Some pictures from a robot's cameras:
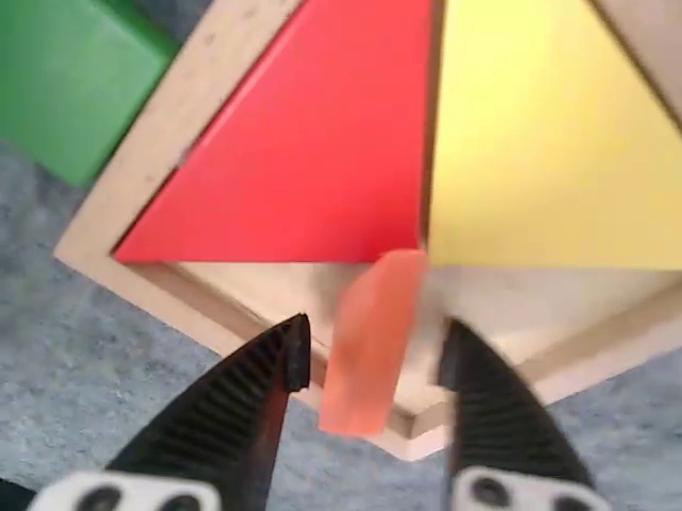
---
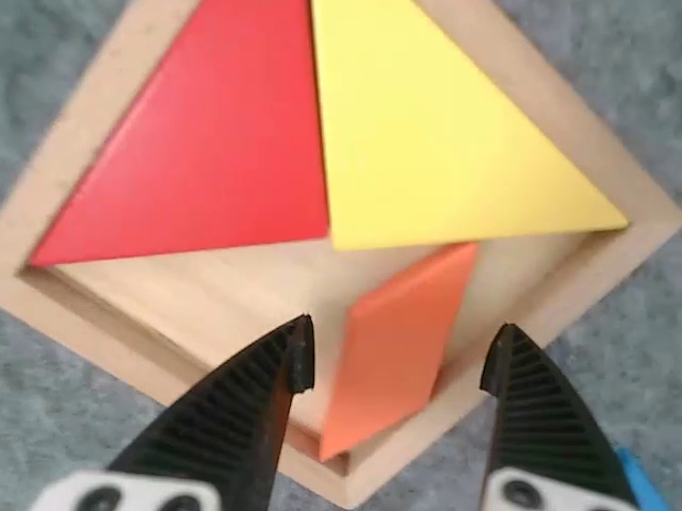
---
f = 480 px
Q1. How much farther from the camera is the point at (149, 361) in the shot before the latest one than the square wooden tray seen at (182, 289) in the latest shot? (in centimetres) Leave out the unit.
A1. 2.5

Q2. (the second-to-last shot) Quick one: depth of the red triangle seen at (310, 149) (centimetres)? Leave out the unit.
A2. 8.9

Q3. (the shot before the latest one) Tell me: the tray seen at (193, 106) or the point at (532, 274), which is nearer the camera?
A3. tray seen at (193, 106)

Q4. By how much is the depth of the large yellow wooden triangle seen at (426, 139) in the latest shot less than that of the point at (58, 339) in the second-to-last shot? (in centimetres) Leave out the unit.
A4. 4.0

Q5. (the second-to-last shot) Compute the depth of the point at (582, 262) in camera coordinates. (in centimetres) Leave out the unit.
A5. 10.2

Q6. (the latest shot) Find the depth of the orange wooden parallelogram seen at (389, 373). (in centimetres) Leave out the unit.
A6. 12.6

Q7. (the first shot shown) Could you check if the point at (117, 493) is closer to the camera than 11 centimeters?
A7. Yes.

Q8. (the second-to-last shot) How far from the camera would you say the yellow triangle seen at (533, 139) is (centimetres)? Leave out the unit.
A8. 8.6

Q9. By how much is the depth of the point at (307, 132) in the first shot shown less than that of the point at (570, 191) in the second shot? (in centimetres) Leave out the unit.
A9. 2.3

